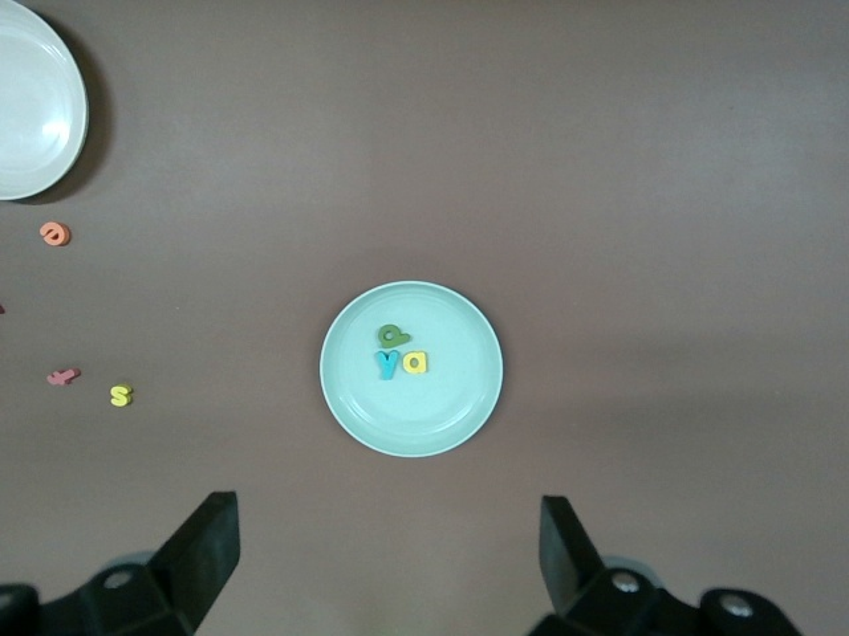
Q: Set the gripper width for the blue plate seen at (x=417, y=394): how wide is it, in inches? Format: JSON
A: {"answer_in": 7.8}
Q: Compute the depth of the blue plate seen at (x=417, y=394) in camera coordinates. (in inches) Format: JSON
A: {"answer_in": 23.0}
